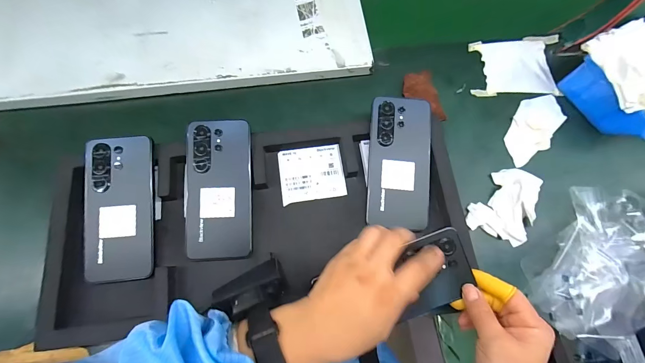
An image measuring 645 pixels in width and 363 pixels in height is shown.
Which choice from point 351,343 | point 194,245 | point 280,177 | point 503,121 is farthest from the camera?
point 503,121

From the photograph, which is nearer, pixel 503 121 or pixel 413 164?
pixel 413 164

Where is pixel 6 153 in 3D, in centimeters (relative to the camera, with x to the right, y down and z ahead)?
(-43.4, -3.8, 40.9)

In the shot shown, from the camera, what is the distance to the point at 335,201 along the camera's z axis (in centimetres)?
38.5

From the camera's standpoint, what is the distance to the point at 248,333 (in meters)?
0.258

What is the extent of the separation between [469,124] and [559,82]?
168mm

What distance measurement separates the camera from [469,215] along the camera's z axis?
0.389 metres

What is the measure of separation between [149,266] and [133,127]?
20.5cm

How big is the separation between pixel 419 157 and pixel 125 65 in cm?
43.0

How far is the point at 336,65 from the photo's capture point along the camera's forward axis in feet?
1.422

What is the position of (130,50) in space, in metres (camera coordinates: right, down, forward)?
(-0.278, -0.190, 0.432)

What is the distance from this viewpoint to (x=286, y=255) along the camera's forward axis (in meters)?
0.364

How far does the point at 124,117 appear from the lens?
1.379ft

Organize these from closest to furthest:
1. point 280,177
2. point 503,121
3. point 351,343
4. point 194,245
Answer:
point 351,343
point 194,245
point 280,177
point 503,121

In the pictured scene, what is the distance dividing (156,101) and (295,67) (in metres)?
0.204

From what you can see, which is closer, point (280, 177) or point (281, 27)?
point (280, 177)

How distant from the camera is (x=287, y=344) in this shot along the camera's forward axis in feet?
0.827

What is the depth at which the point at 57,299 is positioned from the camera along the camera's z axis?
324mm

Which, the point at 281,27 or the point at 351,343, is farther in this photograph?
the point at 281,27

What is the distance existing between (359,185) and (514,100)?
27.6 centimetres

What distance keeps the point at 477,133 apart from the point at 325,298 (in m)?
0.323

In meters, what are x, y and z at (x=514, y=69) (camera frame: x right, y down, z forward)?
(0.296, -0.173, 0.459)

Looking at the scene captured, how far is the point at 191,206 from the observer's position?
1.180ft
